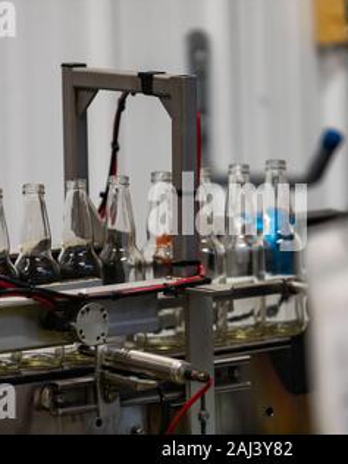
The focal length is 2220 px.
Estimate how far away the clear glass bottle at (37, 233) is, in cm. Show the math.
Edges: (23, 183), (42, 284)
Actual span ≈ 13.1 cm
Span in pixels = √((42 - 23)² + (284 - 183)²) = 103 px
Distance = focal length · actual span / span in pixels = 2220 · 13.1 / 103 = 282.3 cm
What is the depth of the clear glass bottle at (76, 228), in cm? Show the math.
Edges: (79, 179), (79, 278)
Actual span ≈ 12.9 cm
Span in pixels = 278 - 179 = 99 px
Distance = focal length · actual span / span in pixels = 2220 · 12.9 / 99 = 289.3 cm
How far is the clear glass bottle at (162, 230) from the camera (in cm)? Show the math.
Edges: (165, 170), (158, 278)
Actual span ≈ 14.3 cm
Span in pixels = √((165 - 158)² + (278 - 170)²) = 108 px
Distance = focal length · actual span / span in pixels = 2220 · 14.3 / 108 = 293.9 cm
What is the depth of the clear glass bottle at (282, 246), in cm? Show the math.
Edges: (283, 159), (282, 334)
Actual span ≈ 24.1 cm
Span in pixels = √((283 - 282)² + (334 - 159)²) = 175 px
Distance = focal length · actual span / span in pixels = 2220 · 24.1 / 175 = 305.7 cm
